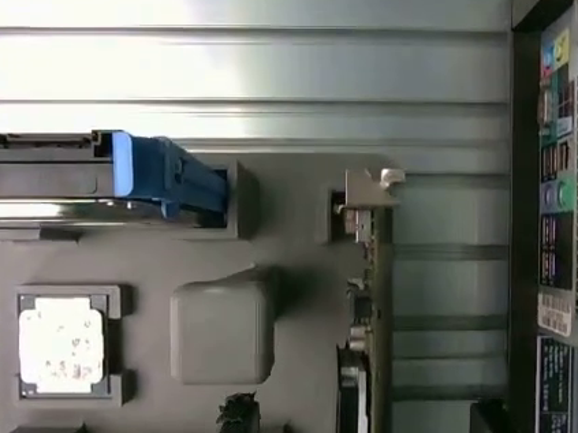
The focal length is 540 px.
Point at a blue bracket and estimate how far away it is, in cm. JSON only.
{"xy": [155, 170], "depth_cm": 14.5}
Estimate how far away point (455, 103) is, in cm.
29.8
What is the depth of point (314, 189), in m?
0.291
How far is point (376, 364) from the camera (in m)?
0.221
